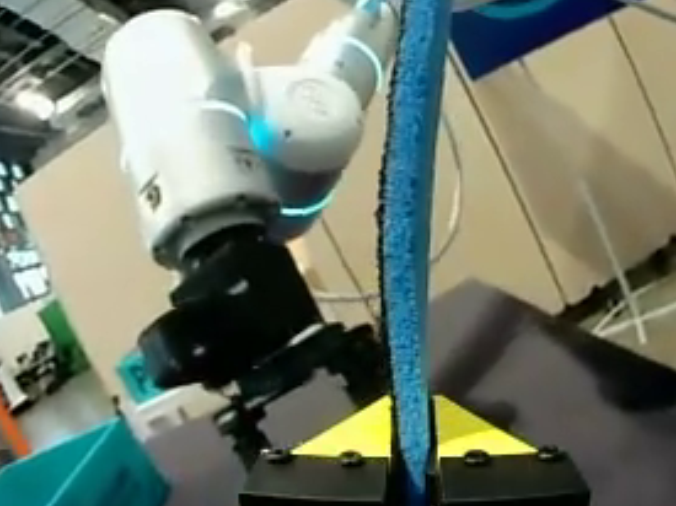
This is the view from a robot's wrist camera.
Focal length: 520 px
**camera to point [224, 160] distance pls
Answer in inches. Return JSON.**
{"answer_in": 12.7}

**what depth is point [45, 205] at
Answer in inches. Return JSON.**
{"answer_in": 96.3}

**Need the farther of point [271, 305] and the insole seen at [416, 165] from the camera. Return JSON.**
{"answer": "point [271, 305]"}

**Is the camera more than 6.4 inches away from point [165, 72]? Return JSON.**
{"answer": true}

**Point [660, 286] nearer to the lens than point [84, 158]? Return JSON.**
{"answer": true}

